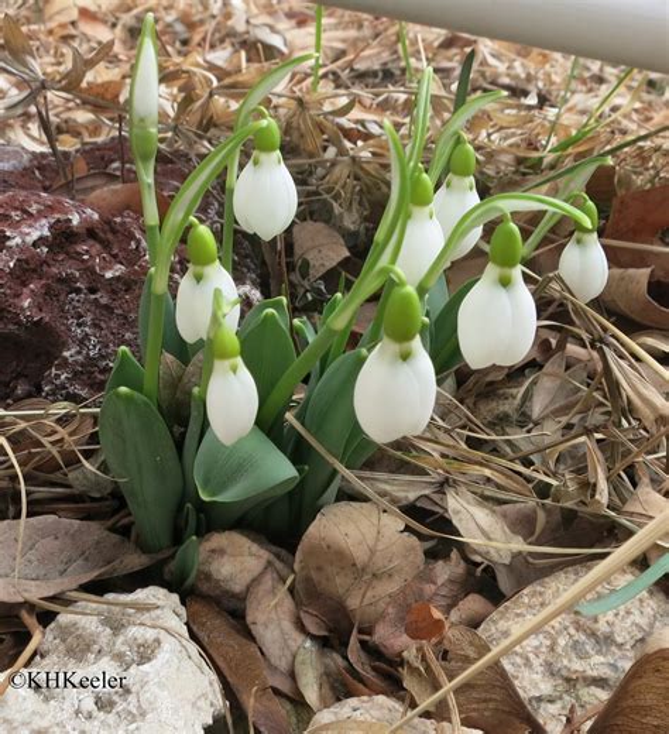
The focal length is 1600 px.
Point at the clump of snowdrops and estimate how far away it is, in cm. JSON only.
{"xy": [291, 353], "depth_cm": 40.0}
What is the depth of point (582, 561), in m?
0.42
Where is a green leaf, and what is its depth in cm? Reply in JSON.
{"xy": [328, 429], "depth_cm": 39.8}
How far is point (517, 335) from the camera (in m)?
0.36
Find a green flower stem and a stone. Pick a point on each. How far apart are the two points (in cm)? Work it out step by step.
Green flower stem: at (154, 340), depth ≈ 38.4 cm
Stone: at (378, 716), depth ≈ 37.1 cm
Gap across the image ≈ 10.2 cm
Depth gap = 38.4 - 37.1 = 1.3 cm
Distance = √(gap across the image² + depth gap²) = √(10.2² + 1.3²) = 10.3 cm
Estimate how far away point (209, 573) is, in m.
0.41
